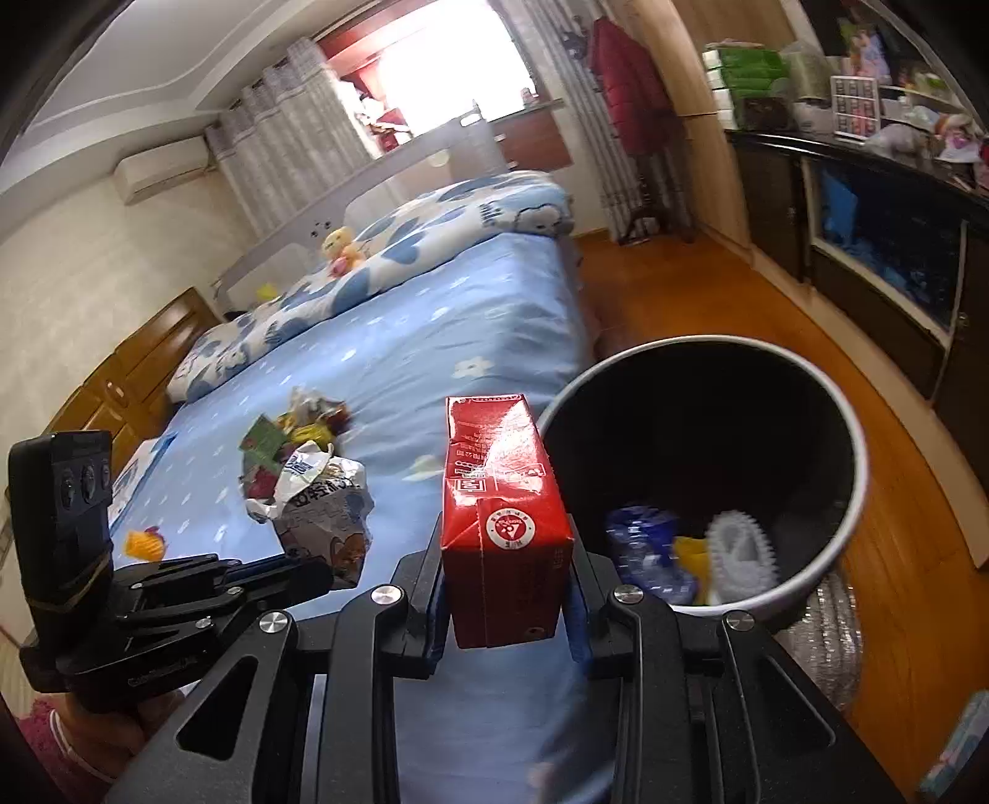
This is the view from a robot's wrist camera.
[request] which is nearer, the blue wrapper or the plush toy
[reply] The blue wrapper
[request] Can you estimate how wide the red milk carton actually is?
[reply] Roughly 3.1 centimeters
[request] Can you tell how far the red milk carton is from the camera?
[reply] Roughly 9.7 centimeters
